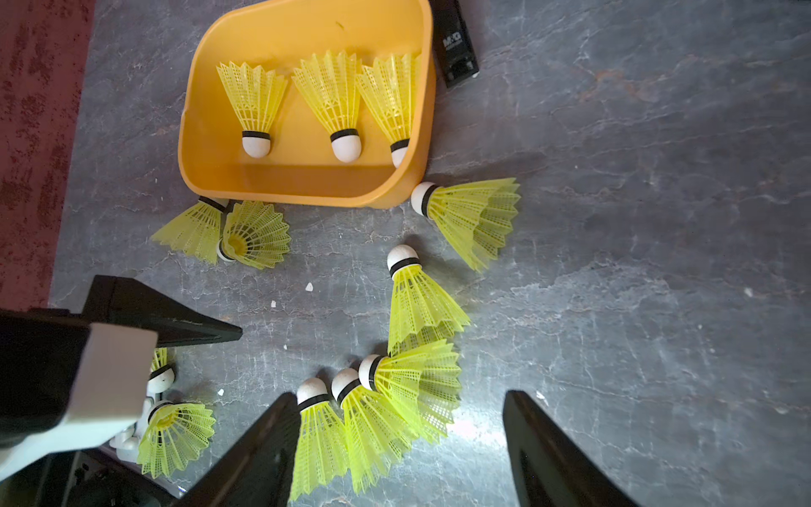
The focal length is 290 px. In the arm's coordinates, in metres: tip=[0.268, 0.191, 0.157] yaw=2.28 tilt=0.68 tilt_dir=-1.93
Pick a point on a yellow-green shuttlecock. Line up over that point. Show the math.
Yellow-green shuttlecock: at (471, 210)
Going straight down, the gripper lands at: (468, 337)
Error right in the picture ≈ 0.013 m
Error up in the picture ≈ 0.084 m
Picture right, in the arm's axes = (cos(yaw), sin(yaw)) = (cos(2.28), sin(2.28)) = (-0.651, 0.759)
Picture up, in the arm's axes = (-sin(yaw), cos(yaw)) = (-0.759, -0.651)
Move = error right · picture right + error up · picture up = 0.013 · (-0.651, 0.759) + 0.084 · (-0.759, -0.651) = (-0.072, -0.045) m
New position = tip + move = (0.268, 0.191) + (-0.072, -0.045) = (0.196, 0.146) m
Length of the move = √((-0.072)² + (-0.045)²) = 0.085 m
Lined up already (within 0.02 m)? 0.085 ≥ 0.02, so no
